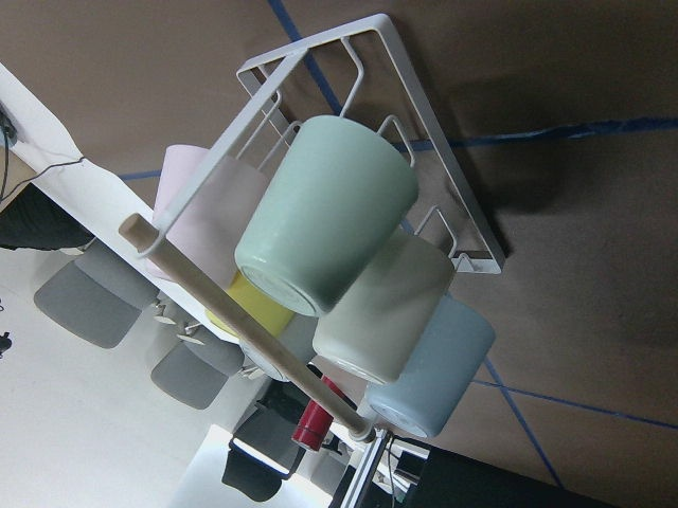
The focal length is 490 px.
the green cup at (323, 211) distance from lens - 23.0 centimeters.
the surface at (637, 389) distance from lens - 48.9 centimeters.
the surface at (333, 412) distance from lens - 35.4 centimeters.
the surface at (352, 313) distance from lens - 28.5 centimeters.
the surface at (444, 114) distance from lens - 32.0 centimeters.
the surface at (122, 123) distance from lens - 52.0 centimeters.
